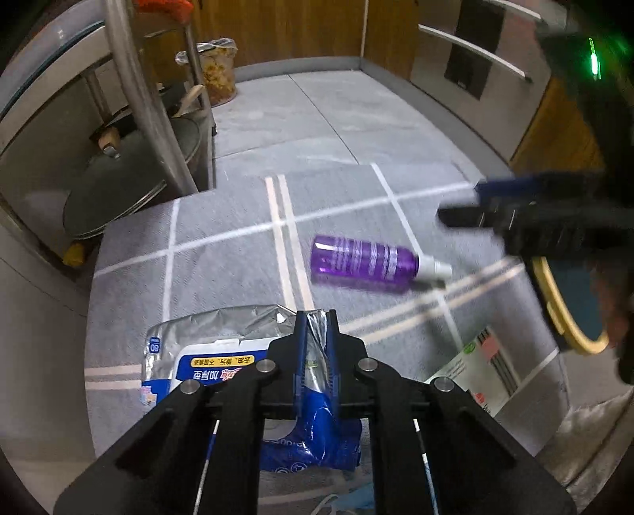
- Ignore everything else; how wide is the purple spray bottle at (363, 264)? (Unit: metres) A rough figure will do. Leave out the unit.
= 0.03
- Which of the metal rack at (150, 102) and the lidded pan at (130, 179) is the camera farther from?
= lidded pan
- Kindly provide the distance between the lidded pan at (130, 179) and the purple spray bottle at (363, 264). (Unit: metres) A rough figure will do. Leave out the unit.
= 0.37
